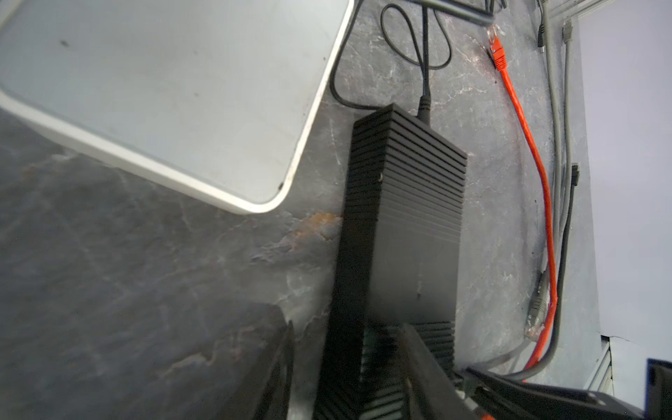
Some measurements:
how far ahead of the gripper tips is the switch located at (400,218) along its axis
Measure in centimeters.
3.2 cm.

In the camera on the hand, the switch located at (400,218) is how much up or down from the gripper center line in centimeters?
Up: 3.5 cm.

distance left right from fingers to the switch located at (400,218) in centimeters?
Right: 2.8 cm.

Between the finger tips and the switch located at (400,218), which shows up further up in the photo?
The switch located at (400,218).

